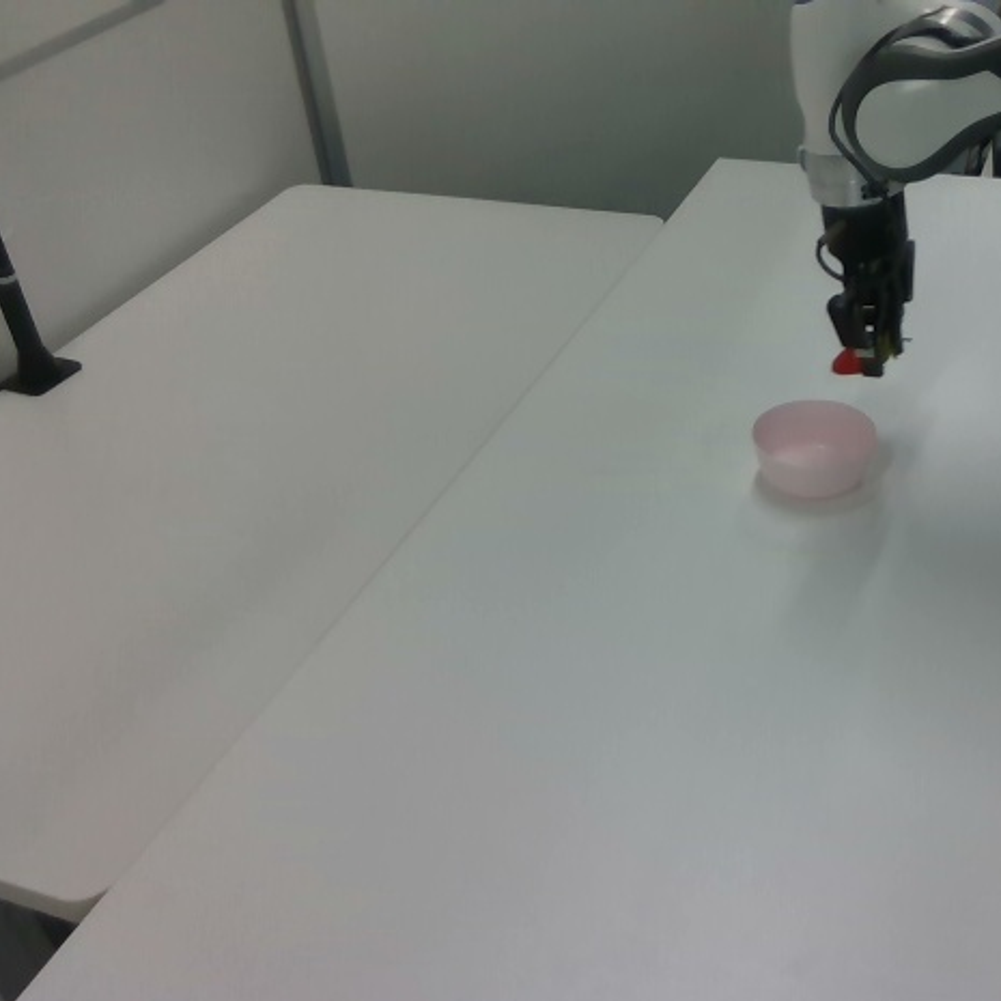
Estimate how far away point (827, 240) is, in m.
1.181
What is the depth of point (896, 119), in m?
0.970
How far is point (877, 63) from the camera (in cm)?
97.5
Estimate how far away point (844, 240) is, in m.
1.160
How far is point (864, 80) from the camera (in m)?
0.983
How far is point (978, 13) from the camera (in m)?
1.033
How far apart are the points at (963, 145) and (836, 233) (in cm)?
19.9
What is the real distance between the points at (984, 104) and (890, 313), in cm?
32.0
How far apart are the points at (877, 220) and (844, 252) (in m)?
0.042
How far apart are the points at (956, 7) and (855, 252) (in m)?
0.218
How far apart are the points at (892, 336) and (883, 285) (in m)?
0.085
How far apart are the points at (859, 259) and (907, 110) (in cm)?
21.1
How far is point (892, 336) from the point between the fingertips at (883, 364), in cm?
2.8
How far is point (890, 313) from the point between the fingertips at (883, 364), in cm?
5.0
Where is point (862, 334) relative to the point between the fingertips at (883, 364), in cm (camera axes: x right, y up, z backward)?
-3.4, 1.9, 7.6
